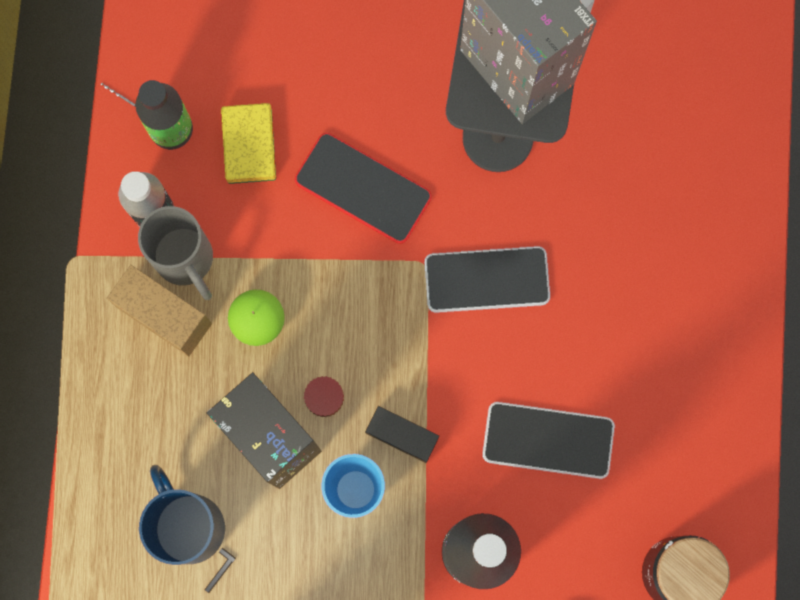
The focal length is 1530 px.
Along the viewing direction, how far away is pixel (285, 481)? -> 171 centimeters
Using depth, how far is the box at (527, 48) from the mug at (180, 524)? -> 72 centimeters
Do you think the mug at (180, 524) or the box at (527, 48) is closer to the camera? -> the box
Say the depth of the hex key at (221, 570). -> 172 centimeters
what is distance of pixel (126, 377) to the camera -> 176 centimeters
